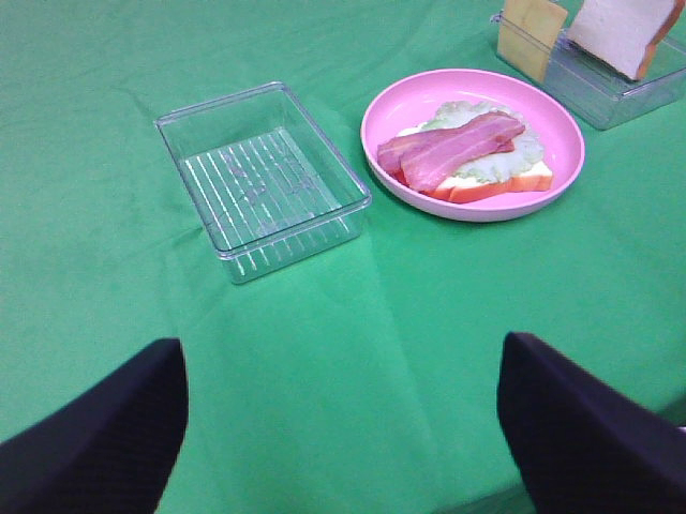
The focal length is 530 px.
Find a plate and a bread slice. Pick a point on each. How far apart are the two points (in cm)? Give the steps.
Plate: pixel (411, 101), depth: about 57.3 cm
Bread slice: pixel (620, 31), depth: about 61.0 cm
Offset in the image plane: about 25.8 cm
Depth offset = 61.0 - 57.3 = 3.7 cm
Total distance = sqrt(offset in the image plane^2 + depth offset^2) = sqrt(25.8^2 + 3.7^2) = 26.1 cm
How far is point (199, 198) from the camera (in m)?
0.500
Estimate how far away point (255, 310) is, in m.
0.419
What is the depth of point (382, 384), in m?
0.377
